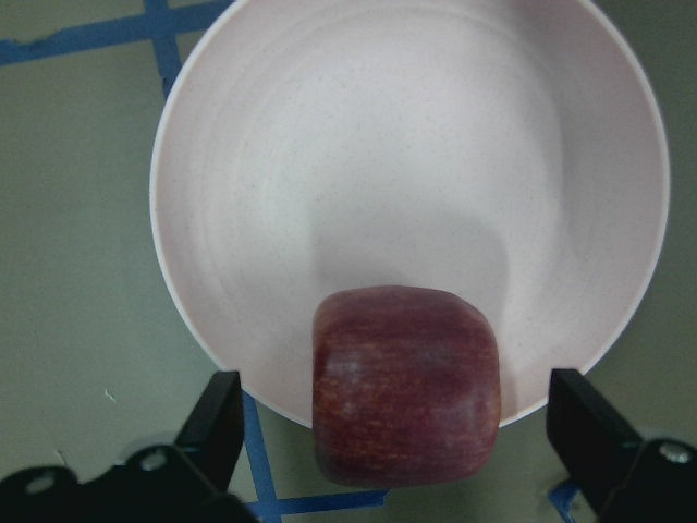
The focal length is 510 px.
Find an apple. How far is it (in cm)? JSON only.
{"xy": [407, 389], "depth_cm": 15.4}
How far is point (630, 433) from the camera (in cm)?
10.8
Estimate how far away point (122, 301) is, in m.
0.238
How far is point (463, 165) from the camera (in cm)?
21.2
